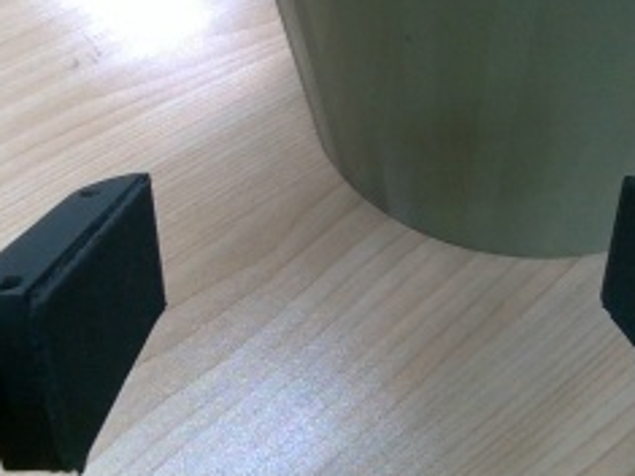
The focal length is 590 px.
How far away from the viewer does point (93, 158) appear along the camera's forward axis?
23.5cm

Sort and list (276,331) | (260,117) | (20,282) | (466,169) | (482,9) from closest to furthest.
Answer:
(20,282), (482,9), (466,169), (276,331), (260,117)

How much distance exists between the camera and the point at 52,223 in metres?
0.086

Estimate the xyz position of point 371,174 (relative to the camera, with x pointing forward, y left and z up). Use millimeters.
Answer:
(186, -17, 20)

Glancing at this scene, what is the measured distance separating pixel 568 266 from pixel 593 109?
7.6 centimetres

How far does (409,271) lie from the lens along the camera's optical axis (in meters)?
0.191

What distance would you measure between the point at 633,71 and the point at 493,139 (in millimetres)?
35

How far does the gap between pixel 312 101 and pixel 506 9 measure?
9.7 centimetres

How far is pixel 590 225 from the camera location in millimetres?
167

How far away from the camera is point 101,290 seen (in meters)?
0.086

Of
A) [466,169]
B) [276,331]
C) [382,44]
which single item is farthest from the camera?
[276,331]

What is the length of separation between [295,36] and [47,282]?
11.3cm

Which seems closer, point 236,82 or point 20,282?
point 20,282

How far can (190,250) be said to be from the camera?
0.206 metres

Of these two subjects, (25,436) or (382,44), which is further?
(382,44)

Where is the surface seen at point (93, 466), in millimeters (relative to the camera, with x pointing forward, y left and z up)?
(171, 63, -65)

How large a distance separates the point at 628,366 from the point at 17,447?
0.157 metres

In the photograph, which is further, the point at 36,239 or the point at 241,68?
the point at 241,68

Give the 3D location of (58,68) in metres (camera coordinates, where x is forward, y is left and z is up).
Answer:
(0.267, 0.116, 0.076)

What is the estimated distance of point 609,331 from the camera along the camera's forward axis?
0.566ft

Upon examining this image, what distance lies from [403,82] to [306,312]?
8.3 cm

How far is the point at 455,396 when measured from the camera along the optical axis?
0.553ft

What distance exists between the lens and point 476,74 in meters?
0.122
